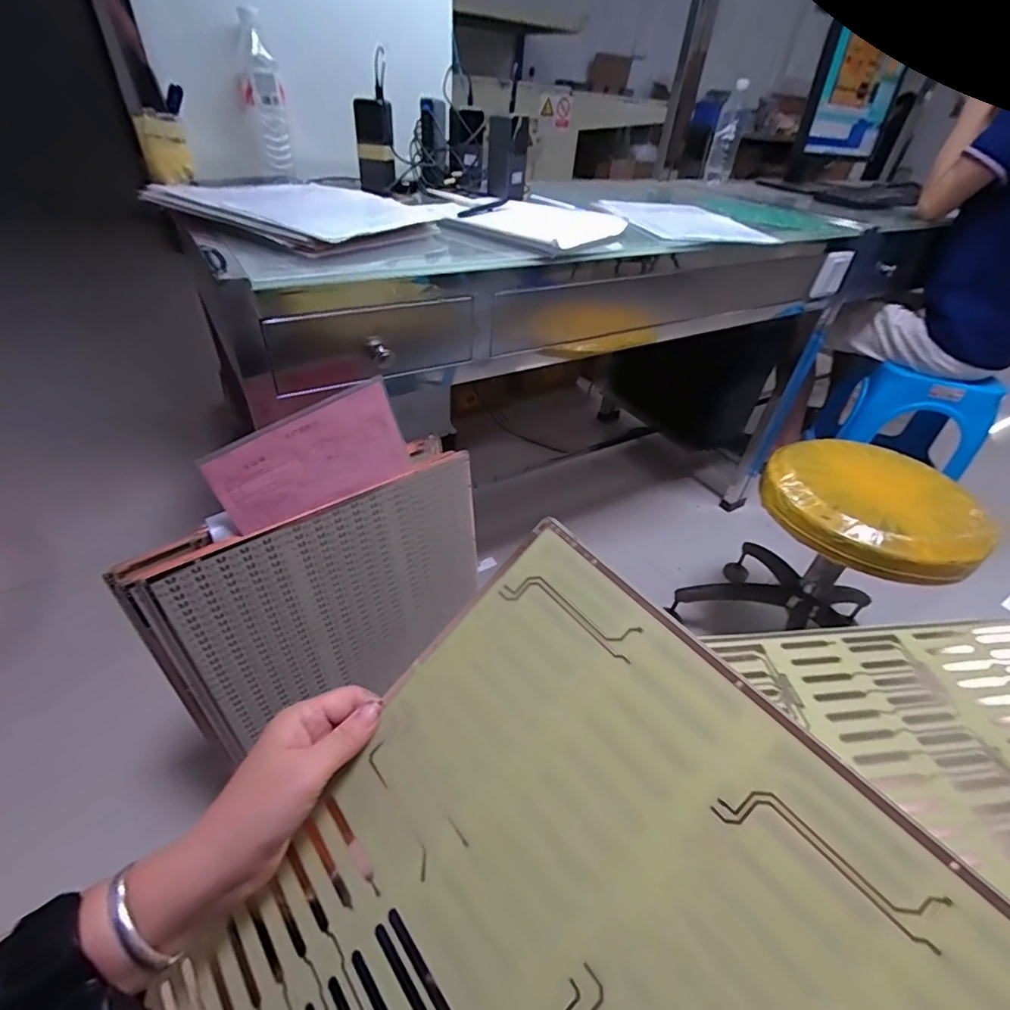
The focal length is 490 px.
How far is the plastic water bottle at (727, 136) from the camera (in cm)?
132.8
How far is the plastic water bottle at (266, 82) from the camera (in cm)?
84.2
